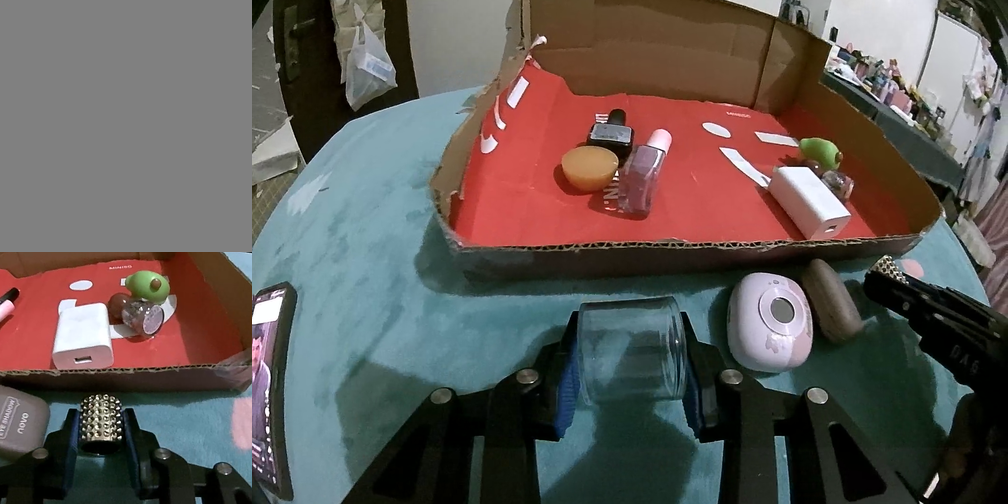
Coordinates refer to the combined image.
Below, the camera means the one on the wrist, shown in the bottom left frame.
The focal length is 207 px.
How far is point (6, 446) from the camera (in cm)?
10.9
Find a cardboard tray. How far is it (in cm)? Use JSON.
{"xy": [217, 376], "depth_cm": 10.5}
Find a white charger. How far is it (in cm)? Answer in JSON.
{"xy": [82, 337], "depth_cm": 15.6}
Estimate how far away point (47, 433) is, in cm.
13.5
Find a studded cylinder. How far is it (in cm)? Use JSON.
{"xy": [100, 425], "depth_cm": 10.2}
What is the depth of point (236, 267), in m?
0.108
